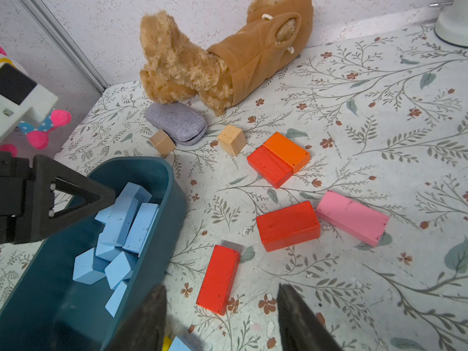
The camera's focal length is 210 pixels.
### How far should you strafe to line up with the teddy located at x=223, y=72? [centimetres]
Probably 0.1 cm left.

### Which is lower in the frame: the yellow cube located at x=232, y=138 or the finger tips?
The finger tips are lower in the frame.

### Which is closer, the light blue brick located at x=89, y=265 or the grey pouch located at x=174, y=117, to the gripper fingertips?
That's the light blue brick.

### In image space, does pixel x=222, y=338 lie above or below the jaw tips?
Pixel x=222, y=338 appears below the jaw tips in the 2D image.

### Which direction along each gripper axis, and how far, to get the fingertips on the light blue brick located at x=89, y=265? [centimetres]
Move the gripper 17.3 cm left, 13.2 cm down and 13.5 cm forward.

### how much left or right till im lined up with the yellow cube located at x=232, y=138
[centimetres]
Just about 1.2 cm right.

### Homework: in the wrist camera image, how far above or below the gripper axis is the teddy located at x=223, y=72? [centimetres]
Roughly 7.3 cm up.

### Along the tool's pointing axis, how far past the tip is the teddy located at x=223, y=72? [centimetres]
About 29.6 cm, forward only.

